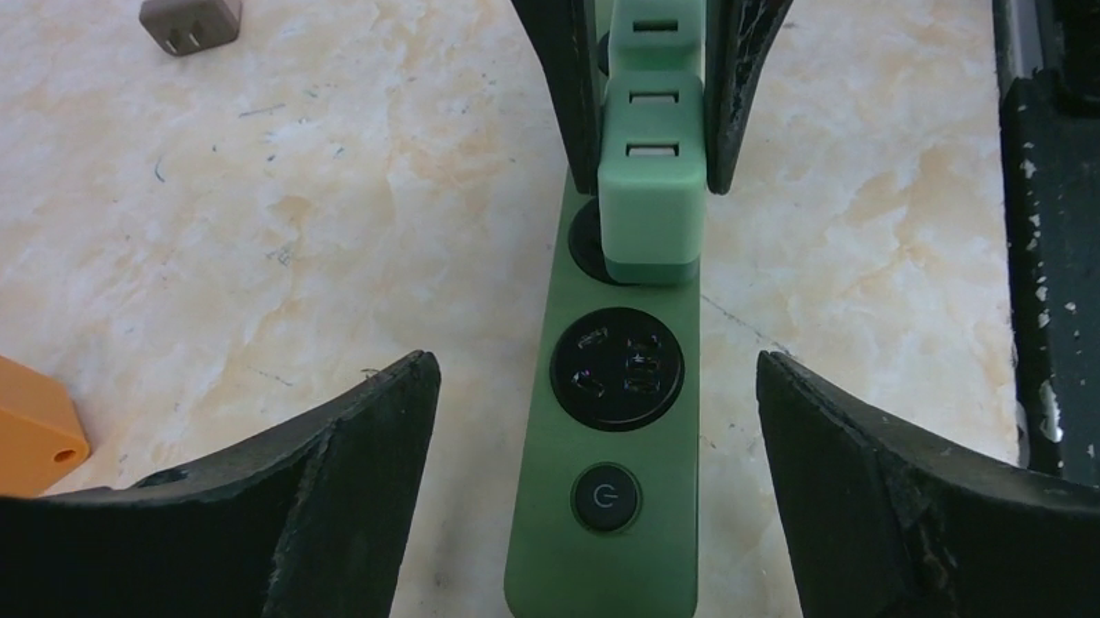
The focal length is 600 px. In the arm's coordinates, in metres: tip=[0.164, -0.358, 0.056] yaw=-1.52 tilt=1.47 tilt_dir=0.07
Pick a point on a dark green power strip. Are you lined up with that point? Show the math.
Dark green power strip: pixel (607, 538)
Spot straight below the gripper: (601, 384)
Error right in the image ≈ 0.000 m
Error up in the image ≈ -0.038 m
Image right, in the arm's axes = (cos(yaw), sin(yaw)) = (cos(-1.52), sin(-1.52)) = (0.051, -0.999)
Image up, in the arm's axes = (-sin(yaw), cos(yaw)) = (0.999, 0.051)
Move = error right × image right + error up × image up = 0.000 × (0.051, -0.999) + (-0.038) × (0.999, 0.051) = (-0.038, -0.002) m
Goal = tip + move = (0.164, -0.358) + (-0.038, -0.002) = (0.126, -0.360) m
Distance to move = √((-0.038)² + (-0.002)²) = 0.038 m
Lined up (within 0.02 m)? 0.038 ≥ 0.02, so no
